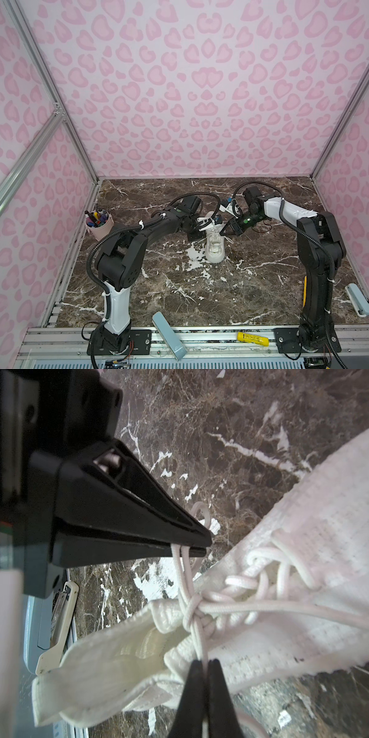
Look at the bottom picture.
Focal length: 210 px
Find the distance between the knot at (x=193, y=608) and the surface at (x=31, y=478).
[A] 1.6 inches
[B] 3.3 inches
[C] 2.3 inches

B

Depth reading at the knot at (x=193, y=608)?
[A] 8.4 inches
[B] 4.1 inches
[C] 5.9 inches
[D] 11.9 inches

B

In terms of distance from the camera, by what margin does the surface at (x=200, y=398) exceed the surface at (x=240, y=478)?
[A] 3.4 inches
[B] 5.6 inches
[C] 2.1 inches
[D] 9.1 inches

C

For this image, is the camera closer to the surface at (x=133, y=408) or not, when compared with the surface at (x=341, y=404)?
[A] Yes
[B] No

B

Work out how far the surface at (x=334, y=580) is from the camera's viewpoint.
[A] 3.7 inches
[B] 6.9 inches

A

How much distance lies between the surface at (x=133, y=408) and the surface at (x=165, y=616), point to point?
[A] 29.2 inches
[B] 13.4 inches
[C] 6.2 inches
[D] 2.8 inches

B

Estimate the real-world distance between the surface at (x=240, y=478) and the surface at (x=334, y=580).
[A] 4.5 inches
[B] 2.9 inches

A

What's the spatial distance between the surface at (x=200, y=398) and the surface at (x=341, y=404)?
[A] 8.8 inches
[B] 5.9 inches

B

